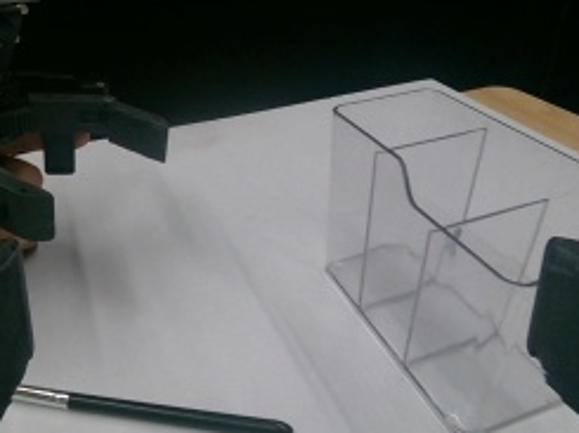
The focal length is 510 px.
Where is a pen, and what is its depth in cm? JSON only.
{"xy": [183, 417], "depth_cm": 22.8}
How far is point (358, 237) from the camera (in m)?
0.262
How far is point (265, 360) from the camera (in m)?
0.257
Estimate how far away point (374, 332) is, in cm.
26.6
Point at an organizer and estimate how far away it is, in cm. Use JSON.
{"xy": [454, 192], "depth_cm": 25.8}
